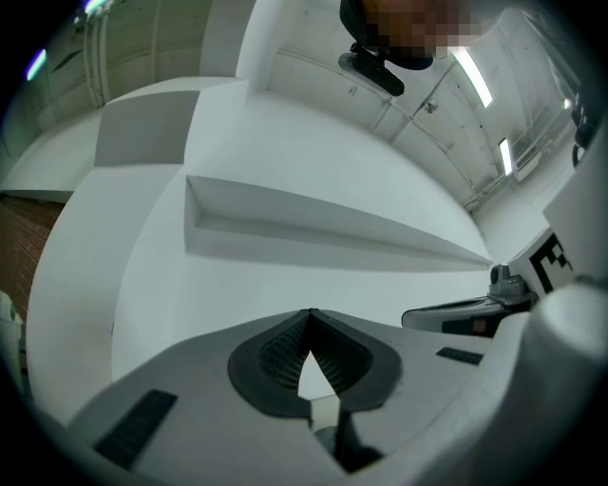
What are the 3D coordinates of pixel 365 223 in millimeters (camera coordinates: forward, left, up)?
(488, -214, 65)

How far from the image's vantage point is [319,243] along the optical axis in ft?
1.65

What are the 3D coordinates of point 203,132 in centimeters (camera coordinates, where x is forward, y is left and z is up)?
(29.1, 28.3, 30.6)

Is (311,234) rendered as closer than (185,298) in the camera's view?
No

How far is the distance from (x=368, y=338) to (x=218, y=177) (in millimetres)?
401

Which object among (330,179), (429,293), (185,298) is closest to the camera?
(185,298)

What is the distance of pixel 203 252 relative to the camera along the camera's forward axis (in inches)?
13.92

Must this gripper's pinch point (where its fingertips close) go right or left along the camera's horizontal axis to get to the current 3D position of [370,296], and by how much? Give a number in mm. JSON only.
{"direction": "right", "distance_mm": 226}

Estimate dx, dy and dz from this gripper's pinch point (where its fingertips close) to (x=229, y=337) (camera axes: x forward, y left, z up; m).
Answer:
(-0.051, 0.046, 0.005)

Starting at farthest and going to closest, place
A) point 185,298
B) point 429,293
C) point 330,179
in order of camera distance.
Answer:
point 429,293, point 330,179, point 185,298

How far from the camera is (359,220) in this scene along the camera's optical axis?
475mm

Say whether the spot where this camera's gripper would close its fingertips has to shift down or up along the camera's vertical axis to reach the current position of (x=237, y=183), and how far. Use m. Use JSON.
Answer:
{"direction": "up", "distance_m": 0.197}

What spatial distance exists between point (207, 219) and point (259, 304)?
12.03 inches

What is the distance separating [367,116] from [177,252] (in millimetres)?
2045

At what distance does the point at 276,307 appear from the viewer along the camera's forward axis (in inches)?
14.02

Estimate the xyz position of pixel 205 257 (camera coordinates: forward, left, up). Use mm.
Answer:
(349, 275, -45)

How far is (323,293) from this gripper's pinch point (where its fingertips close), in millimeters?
329

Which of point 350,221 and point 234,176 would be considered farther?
point 350,221

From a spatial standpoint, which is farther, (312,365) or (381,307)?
(381,307)

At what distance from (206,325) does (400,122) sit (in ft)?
7.64

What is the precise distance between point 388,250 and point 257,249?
56.8 centimetres

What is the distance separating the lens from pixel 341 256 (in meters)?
0.51

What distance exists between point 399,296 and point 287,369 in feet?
2.03

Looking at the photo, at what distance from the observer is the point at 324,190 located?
1.355 feet

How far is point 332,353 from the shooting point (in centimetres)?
7.3

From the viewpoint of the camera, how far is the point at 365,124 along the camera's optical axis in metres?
1.35

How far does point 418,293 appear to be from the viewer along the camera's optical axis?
0.56 metres
